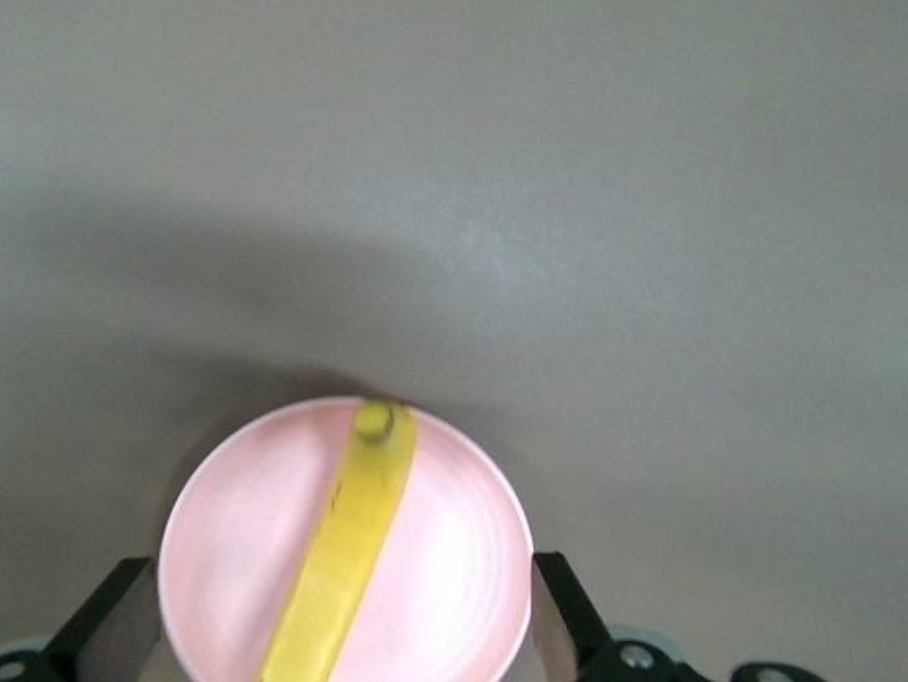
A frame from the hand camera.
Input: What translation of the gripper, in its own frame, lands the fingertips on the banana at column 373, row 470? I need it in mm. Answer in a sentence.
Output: The fingertips will meet the banana at column 373, row 470 after a gripper-frame move of 6 mm right, 21 mm down and 136 mm forward.
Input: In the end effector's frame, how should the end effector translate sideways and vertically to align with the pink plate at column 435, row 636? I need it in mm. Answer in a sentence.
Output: The sideways and vertical offset from the gripper's axis to the pink plate at column 435, row 636 is 39 mm right and 125 mm down.
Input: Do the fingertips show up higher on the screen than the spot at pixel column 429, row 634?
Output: Yes.
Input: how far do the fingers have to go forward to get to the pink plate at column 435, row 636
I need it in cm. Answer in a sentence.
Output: The gripper's remaining advance to be level with the pink plate at column 435, row 636 is 16.7 cm.
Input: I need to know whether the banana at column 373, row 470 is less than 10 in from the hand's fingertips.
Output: Yes
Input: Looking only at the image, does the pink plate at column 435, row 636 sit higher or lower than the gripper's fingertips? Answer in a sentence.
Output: The pink plate at column 435, row 636 is lower in the image.
